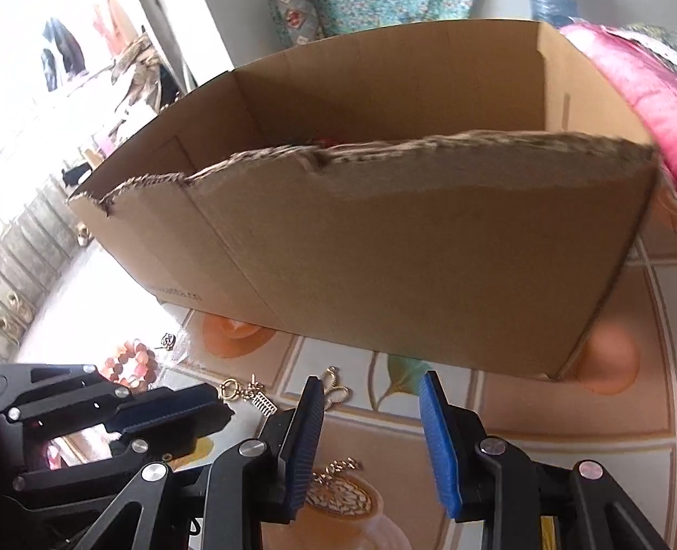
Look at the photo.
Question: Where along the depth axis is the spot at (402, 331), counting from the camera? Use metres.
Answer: 0.134 m

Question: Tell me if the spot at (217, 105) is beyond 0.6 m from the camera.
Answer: no

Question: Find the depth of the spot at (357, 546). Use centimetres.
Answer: 10.2 cm

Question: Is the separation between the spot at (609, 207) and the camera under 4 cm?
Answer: no

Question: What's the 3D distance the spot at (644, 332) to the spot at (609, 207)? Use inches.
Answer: 4.3 in

